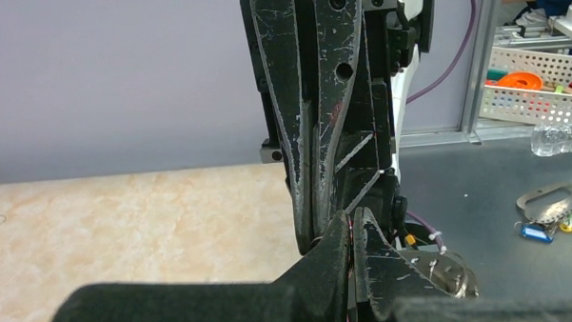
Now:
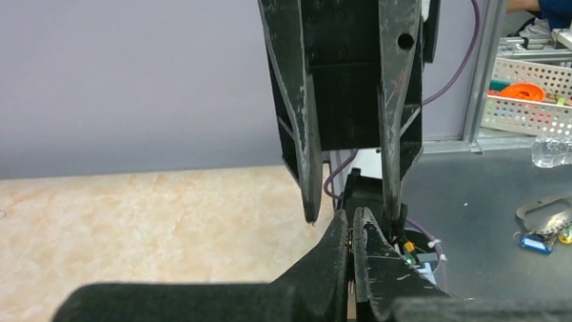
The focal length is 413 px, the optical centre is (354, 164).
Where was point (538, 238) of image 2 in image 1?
[539, 227]
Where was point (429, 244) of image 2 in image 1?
[430, 236]
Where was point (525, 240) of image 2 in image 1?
[526, 230]
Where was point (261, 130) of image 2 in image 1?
[258, 127]
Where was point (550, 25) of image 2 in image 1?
[546, 12]
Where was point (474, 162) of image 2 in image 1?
[473, 153]
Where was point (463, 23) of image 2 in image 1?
[459, 13]
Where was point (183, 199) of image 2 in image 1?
[182, 198]
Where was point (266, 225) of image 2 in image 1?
[266, 222]
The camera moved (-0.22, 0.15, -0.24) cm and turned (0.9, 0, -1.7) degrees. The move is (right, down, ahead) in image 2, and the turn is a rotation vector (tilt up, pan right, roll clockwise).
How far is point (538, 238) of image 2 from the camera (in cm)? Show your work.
In image 1: (539, 227)
Lens distortion: small
Corrected for the turn = (539, 227) rotated by (-0.9, 0, 1.7) degrees = (537, 239)
Shift in x = 537 - 538 = -1 px, too small to triangulate
Depth by eye ~ 64.2 cm
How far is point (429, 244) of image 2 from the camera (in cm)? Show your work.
In image 1: (430, 236)
Lens distortion: small
Corrected for the turn = (430, 236) rotated by (-0.9, 0, 1.7) degrees = (428, 245)
Shift in x = 428 - 429 = -1 px, too small to triangulate
Depth by eye ~ 63.4 cm
